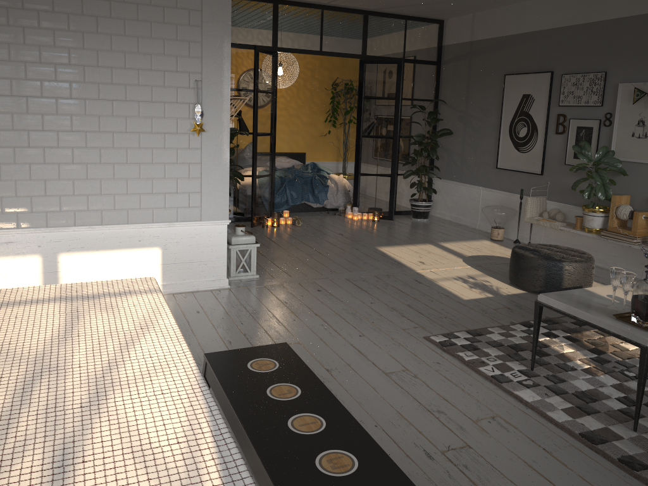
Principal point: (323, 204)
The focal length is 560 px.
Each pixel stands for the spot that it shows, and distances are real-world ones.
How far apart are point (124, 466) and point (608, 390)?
2945mm

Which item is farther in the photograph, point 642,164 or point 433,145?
point 433,145

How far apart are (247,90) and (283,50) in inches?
29.5

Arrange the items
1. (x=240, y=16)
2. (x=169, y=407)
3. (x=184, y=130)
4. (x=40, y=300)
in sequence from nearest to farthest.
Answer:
(x=169, y=407), (x=40, y=300), (x=184, y=130), (x=240, y=16)

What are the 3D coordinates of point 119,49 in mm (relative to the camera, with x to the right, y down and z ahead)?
(-1530, -1164, 4185)

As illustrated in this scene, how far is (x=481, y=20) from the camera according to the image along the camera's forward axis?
775 cm

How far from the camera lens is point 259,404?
206cm

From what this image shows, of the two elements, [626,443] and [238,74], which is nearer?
[626,443]

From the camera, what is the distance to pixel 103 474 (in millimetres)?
1128

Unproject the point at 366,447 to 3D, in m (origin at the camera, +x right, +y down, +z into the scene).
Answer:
(0.14, 0.79, 1.81)

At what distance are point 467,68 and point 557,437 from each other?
20.4ft

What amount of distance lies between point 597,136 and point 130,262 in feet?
16.2

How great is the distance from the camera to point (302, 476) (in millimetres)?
1657

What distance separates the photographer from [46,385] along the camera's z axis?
148 cm

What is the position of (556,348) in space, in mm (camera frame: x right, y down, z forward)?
(1558, 967, 3752)

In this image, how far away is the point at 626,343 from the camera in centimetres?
390

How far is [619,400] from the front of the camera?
10.2 feet

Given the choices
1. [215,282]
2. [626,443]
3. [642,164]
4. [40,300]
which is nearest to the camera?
[40,300]

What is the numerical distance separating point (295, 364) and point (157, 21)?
9.92 ft

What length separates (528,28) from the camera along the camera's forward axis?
6.97m

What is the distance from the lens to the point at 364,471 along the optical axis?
1692 mm

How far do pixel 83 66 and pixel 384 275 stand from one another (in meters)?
3.17

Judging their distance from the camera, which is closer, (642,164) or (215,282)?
(215,282)
